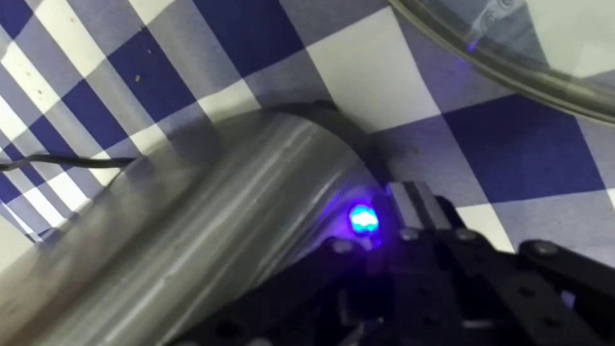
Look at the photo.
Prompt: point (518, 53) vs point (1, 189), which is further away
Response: Point (1, 189).

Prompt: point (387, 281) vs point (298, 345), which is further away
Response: Point (387, 281).

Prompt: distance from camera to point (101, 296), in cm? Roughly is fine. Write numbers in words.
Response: Fourteen centimetres.

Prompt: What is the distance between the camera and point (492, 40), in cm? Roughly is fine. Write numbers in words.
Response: Fifteen centimetres.

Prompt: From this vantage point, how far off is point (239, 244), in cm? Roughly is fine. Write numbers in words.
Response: Fifteen centimetres.

